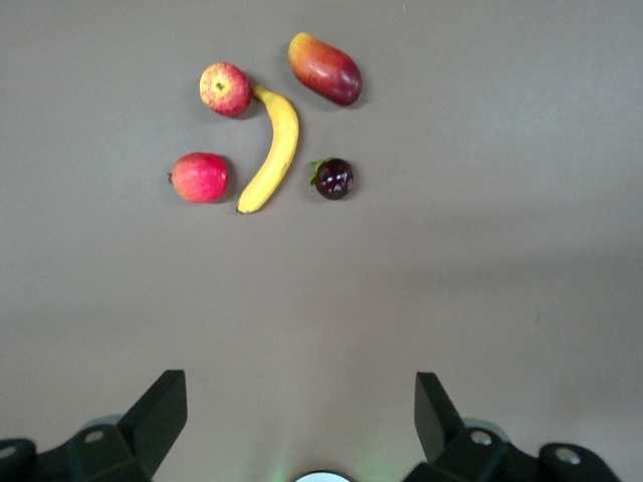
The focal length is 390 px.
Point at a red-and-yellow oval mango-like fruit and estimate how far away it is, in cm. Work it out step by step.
Pixel: (325, 67)
Opposite edges: (288, 52), (362, 89)
Size in pixels = sqrt((362 - 288)**2 + (89 - 52)**2) = 83 px
True size ~ 11.5 cm
Distance = focal length * true size / size in pixels = 390 * 11.5 / 83 = 54.0 cm
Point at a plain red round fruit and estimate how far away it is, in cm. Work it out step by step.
Pixel: (201, 177)
Opposite edges: (170, 178), (228, 178)
Size in pixels = 228 - 170 = 58 px
True size ~ 8.2 cm
Distance = focal length * true size / size in pixels = 390 * 8.2 / 58 = 55.1 cm
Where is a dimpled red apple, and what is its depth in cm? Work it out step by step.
Pixel: (227, 87)
Opposite edges: (203, 72), (247, 105)
Size in pixels = sqrt((247 - 203)**2 + (105 - 72)**2) = 55 px
True size ~ 7.1 cm
Distance = focal length * true size / size in pixels = 390 * 7.1 / 55 = 50.3 cm
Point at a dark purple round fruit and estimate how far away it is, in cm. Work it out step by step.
Pixel: (335, 179)
Opposite edges: (319, 193), (349, 163)
Size in pixels = sqrt((349 - 319)**2 + (193 - 163)**2) = 42 px
True size ~ 6.1 cm
Distance = focal length * true size / size in pixels = 390 * 6.1 / 42 = 56.6 cm
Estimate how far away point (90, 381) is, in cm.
68.2
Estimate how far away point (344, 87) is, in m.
0.54
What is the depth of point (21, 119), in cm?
60.6
